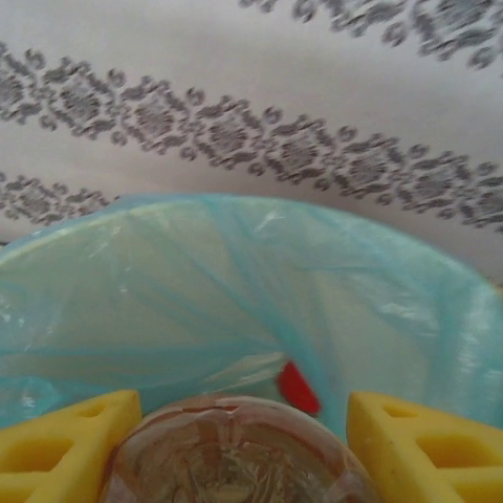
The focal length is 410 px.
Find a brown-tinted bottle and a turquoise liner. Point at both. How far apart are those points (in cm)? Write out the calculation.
Brown-tinted bottle: at (235, 461), depth ≈ 7.7 cm
Turquoise liner: at (221, 293), depth ≈ 17.6 cm
Gap across the image ≈ 2.3 cm
Depth gap = 17.6 - 7.7 = 9.9 cm
Total distance = sqrt(gap across the image^2 + depth gap^2) = sqrt(2.3^2 + 9.9^2) = 10.2 cm
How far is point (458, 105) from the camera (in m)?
0.291
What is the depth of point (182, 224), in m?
0.152
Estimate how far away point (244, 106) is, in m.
0.310
